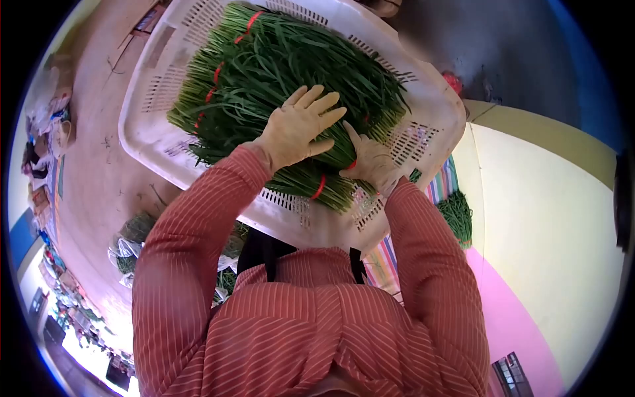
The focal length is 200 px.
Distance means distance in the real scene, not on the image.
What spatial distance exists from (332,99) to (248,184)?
195mm

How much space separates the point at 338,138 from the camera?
41.7 centimetres

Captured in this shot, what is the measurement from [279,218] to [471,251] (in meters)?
1.721

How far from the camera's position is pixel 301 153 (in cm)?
30.6

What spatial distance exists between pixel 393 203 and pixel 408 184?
4.7cm

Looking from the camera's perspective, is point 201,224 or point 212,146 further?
point 212,146

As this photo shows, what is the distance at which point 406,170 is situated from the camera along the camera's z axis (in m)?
0.442

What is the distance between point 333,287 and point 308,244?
0.202m

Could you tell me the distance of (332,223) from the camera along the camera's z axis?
22.26 inches

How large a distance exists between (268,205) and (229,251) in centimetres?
83.3

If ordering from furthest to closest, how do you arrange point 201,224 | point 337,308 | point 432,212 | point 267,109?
point 267,109 → point 432,212 → point 201,224 → point 337,308

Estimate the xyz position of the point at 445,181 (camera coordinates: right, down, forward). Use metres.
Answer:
(0.856, -0.137, 1.186)

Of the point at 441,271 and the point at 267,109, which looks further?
the point at 267,109

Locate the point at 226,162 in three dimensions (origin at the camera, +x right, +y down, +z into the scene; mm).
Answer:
(-130, -54, 257)

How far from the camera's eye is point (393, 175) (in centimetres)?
37.1

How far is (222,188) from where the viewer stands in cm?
24.1

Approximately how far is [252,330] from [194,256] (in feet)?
0.396

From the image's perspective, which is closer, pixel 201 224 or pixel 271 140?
pixel 201 224

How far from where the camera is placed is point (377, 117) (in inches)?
20.07

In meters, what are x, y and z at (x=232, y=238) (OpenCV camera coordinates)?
(-0.546, 0.230, 1.168)

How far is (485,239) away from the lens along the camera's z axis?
108.6cm

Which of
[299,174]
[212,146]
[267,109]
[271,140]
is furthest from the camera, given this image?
[299,174]

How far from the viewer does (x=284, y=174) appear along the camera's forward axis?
0.502m
